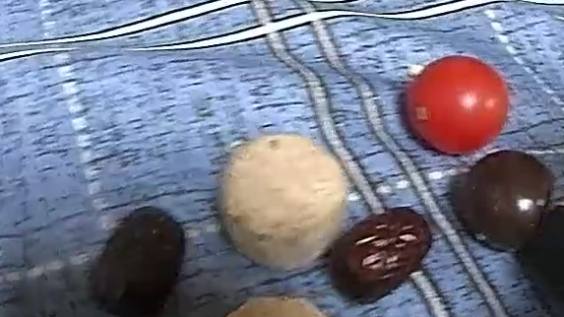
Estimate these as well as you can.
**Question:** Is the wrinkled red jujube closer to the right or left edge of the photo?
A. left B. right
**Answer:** B.

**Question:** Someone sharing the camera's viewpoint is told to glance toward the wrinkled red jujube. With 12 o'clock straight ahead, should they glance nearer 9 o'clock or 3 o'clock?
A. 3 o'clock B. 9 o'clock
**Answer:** A.

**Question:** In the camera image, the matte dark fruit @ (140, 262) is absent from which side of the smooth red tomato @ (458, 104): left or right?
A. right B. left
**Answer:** A.

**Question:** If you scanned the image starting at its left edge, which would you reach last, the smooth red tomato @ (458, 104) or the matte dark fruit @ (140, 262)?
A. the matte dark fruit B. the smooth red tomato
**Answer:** B.

